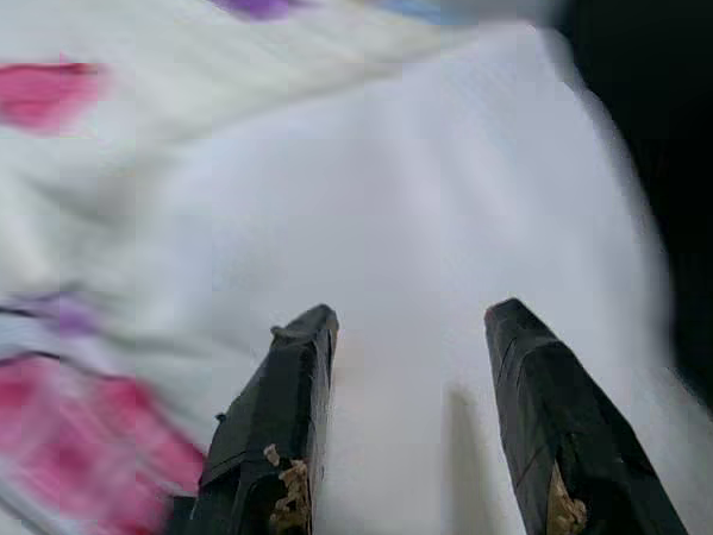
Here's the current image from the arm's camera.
How far into the scene is pixel <274, 492>, counting from the camera?
Options: 9.7 cm | 6.5 cm | 14.6 cm
-> 6.5 cm
what depth is pixel <168, 61> at
Options: 30.4 cm | 12.8 cm | 8.3 cm | 19.7 cm
-> 30.4 cm
Camera distance of pixel <310, 382>?
Options: 1.9 cm | 7.9 cm | 3.9 cm | 16.0 cm
-> 7.9 cm
